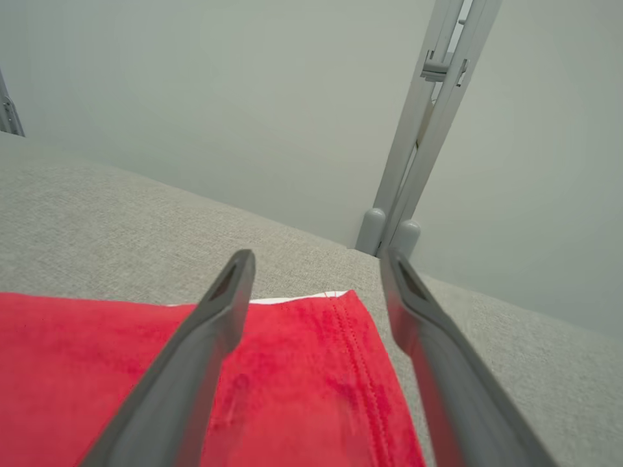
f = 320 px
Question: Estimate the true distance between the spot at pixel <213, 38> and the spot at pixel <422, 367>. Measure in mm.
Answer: 605

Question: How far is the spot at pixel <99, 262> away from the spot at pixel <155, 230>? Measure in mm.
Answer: 52

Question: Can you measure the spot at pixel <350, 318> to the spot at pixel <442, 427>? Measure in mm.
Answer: 139

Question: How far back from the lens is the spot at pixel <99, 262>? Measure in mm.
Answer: 211

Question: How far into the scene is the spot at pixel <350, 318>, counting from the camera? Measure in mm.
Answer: 201

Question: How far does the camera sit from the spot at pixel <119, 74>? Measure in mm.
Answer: 616

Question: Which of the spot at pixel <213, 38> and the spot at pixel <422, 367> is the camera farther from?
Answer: spot at pixel <213, 38>

